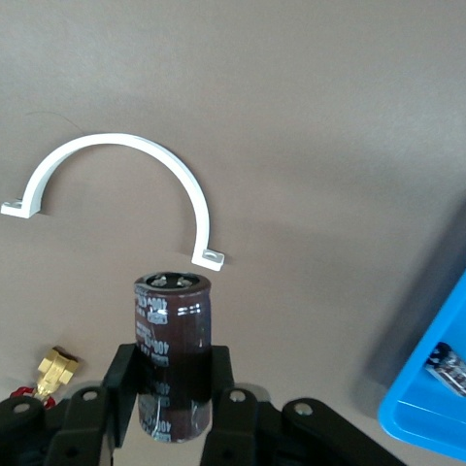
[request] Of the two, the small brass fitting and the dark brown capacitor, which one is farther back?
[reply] the small brass fitting
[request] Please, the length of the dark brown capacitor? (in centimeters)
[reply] 6.4 cm
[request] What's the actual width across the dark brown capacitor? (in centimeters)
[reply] 2.5 cm
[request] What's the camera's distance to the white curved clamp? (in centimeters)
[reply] 29.9 cm
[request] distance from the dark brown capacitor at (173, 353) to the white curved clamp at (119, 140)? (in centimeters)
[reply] 21.0 cm
